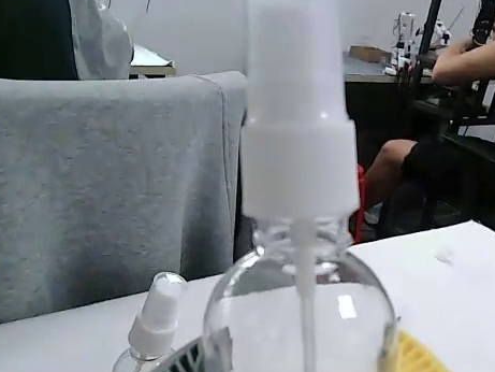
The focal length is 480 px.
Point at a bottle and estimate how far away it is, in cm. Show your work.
Pixel: (151, 332)
Endpoints: (132, 326), (170, 343)
Size in pixels = √((170 - 132)² + (343 - 326)²) = 42 px
Physical size ≈ 2.4 cm
Distance from the camera = focal length · physical size / size in pixels = 480 · 2.4 / 42 = 27.4 cm
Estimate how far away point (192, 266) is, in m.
0.563
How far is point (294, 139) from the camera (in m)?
0.082
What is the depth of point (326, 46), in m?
0.080
